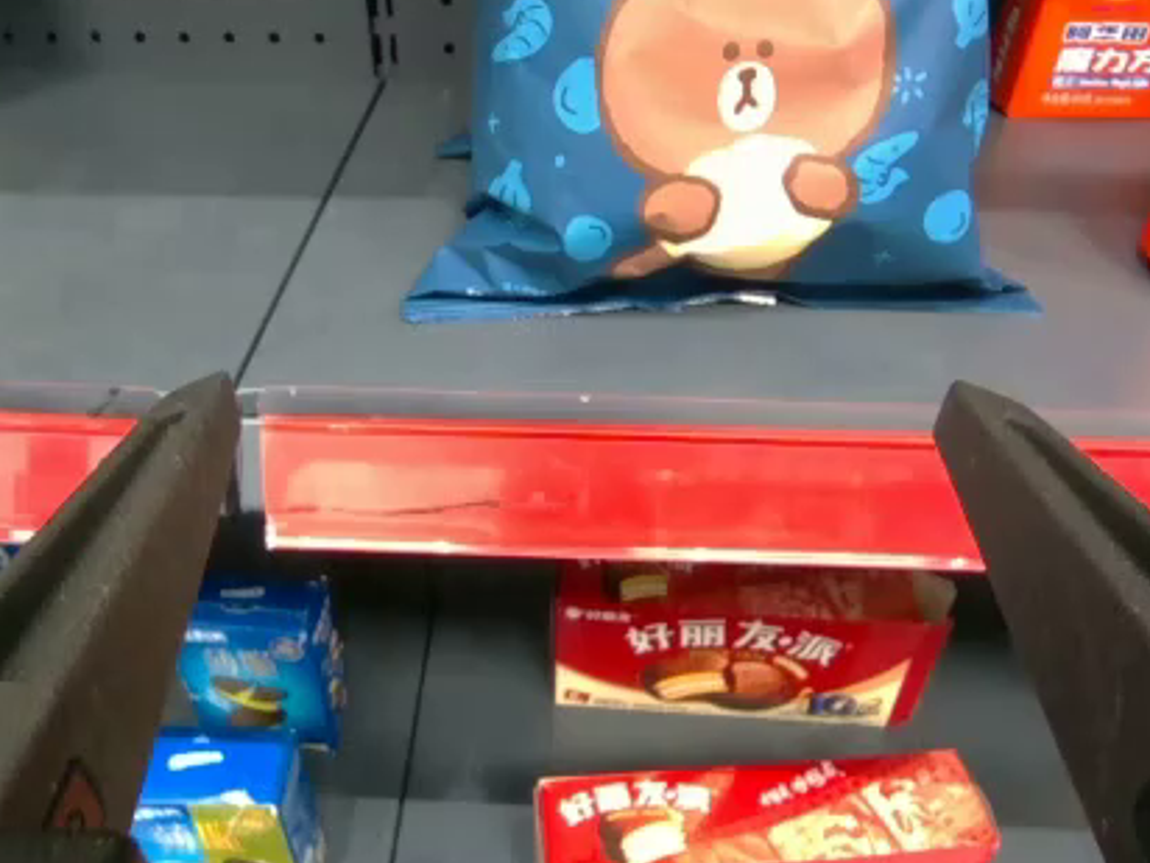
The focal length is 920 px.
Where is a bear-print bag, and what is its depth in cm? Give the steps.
Pixel: (729, 96)
Edge pixels: (472, 126), (985, 117)
Size in the image = √((985 − 472)² + (126 − 117)²) = 513 px
True size ≈ 16.1 cm
Distance = focal length × true size ÷ size in the image = 920 × 16.1 ÷ 513 = 28.9 cm
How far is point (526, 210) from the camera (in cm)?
29.5
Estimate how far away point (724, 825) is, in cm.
48.5
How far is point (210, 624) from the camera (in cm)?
56.9
